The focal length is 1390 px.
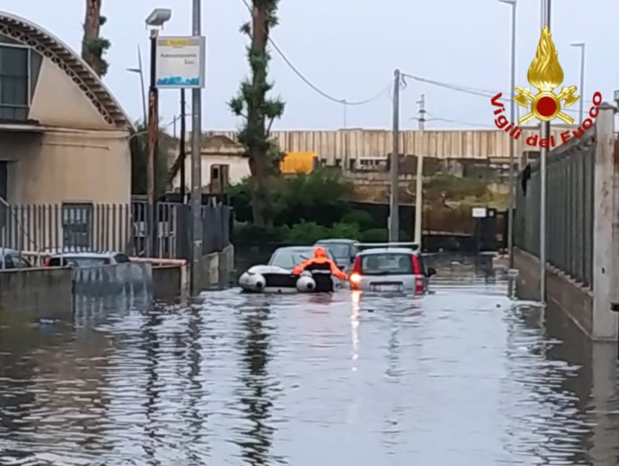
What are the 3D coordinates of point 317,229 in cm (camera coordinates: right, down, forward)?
(41, -16, 6956)

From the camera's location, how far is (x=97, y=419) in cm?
1291

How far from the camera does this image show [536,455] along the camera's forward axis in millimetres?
11125

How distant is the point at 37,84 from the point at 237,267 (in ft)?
44.7

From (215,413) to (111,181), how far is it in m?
34.1

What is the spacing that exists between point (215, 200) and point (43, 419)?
4743cm

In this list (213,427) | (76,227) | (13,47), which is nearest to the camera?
(213,427)

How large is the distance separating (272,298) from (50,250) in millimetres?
4996

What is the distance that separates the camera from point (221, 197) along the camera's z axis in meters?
68.2

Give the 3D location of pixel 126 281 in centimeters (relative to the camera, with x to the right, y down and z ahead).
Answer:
(-381, 101, 2895)

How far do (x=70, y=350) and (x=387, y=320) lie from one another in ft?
22.6

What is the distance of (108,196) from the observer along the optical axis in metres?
46.5

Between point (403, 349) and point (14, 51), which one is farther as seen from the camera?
point (14, 51)

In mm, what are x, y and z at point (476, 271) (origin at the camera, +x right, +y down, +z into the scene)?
(6111, 1419, 51125)

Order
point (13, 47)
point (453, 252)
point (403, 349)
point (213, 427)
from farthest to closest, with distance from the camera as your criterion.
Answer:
point (453, 252) > point (13, 47) > point (403, 349) > point (213, 427)

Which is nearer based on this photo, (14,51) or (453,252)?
(14,51)

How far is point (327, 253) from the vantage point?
36.1 meters

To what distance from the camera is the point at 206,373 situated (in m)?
16.5

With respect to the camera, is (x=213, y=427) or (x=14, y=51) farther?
(x=14, y=51)

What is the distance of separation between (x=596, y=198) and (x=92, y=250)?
1532cm

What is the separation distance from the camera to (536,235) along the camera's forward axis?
4122 cm

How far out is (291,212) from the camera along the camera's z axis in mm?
74125

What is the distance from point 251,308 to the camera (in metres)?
28.0
